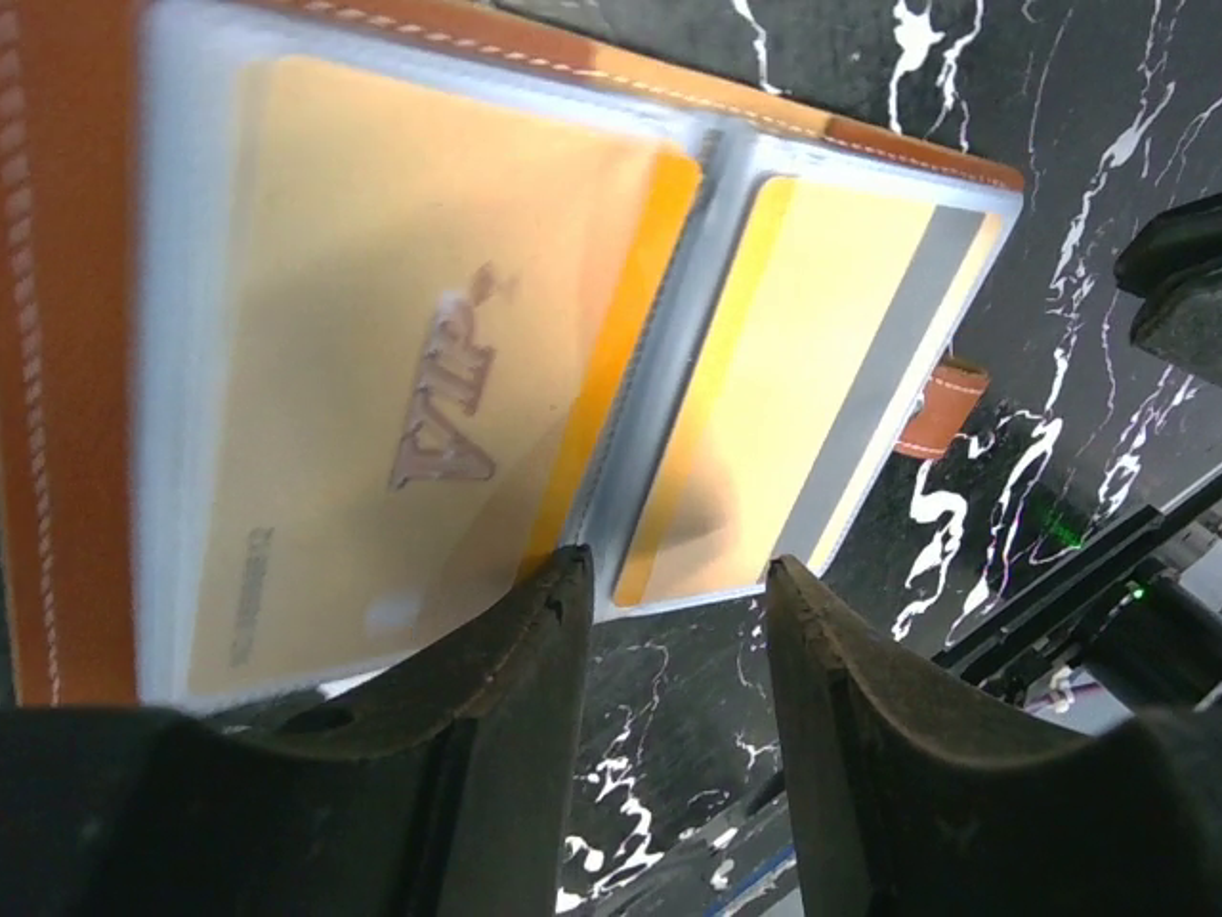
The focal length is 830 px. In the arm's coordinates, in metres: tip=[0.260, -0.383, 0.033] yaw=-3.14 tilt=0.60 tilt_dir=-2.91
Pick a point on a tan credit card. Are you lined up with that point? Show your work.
Tan credit card: pixel (457, 224)
Spot straight below the gripper: (662, 550)
Error right in the picture: about -0.026 m
Error up in the picture: about 0.070 m
Picture right, in the arm's axes = (cos(yaw), sin(yaw)) = (cos(-3.14), sin(-3.14)) = (-1.000, -0.002)
Picture up, in the arm's axes = (-sin(yaw), cos(yaw)) = (0.002, -1.000)
Move = error right * picture right + error up * picture up = -0.026 * (-1.000, -0.002) + 0.070 * (0.002, -1.000) = (0.026, -0.070) m
Target = tip + move = (0.260, -0.383) + (0.026, -0.070) = (0.286, -0.453) m
Distance to move = sqrt(0.026^2 + (-0.070)^2) = 0.075 m
Lined up (within 0.02 m)? 0.075 >= 0.02, so no
